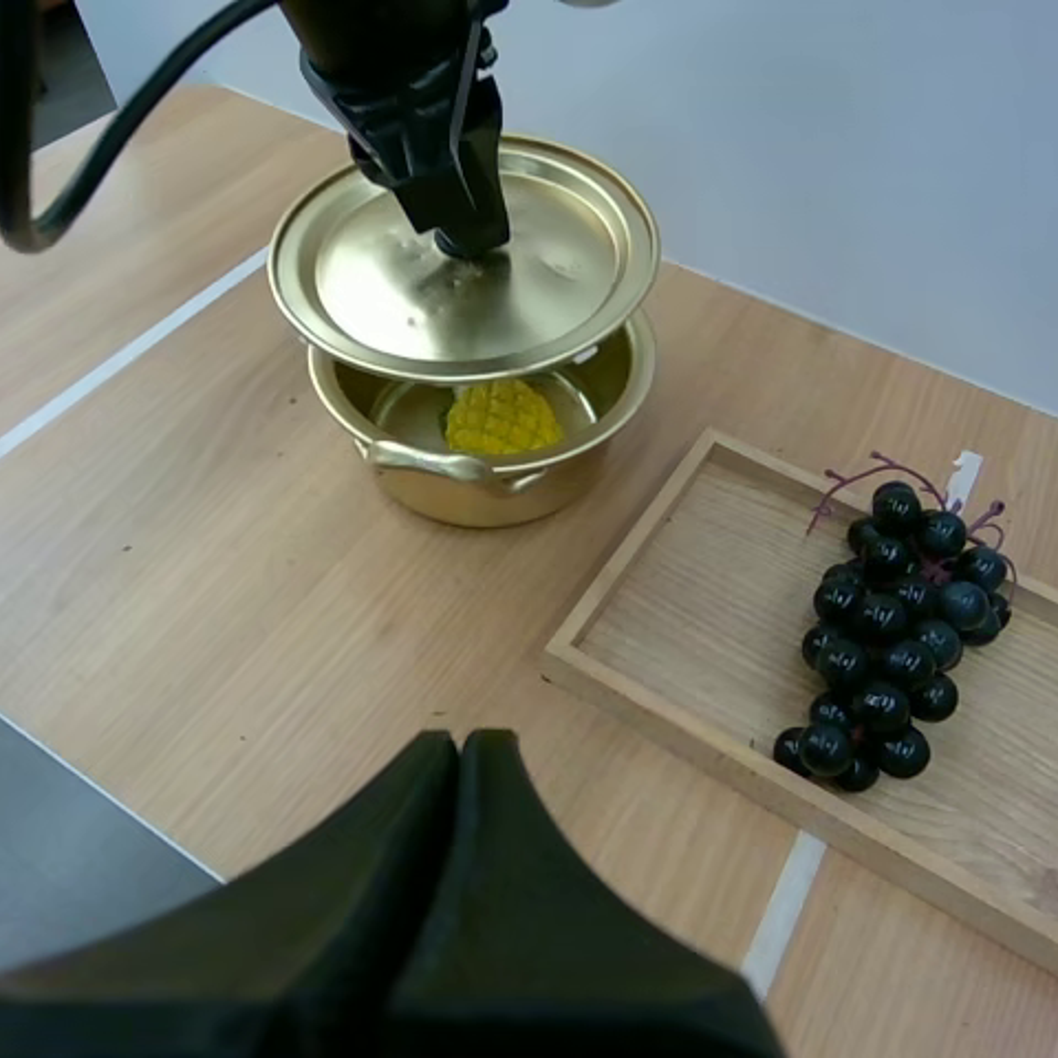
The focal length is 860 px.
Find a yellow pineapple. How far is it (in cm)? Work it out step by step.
Pixel: (499, 415)
Opposite edges: (446, 418), (560, 418)
Size in pixels = 560 - 446 = 114 px
Physical size: about 5.5 cm
Distance from the camera = focal length * physical size / size in pixels = 860 * 5.5 / 114 = 41.5 cm
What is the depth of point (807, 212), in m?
0.498
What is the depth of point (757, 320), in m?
0.539
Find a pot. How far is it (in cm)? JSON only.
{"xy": [490, 474], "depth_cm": 35.4}
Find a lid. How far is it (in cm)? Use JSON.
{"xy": [463, 270], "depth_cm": 36.9}
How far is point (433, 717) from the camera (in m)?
0.370
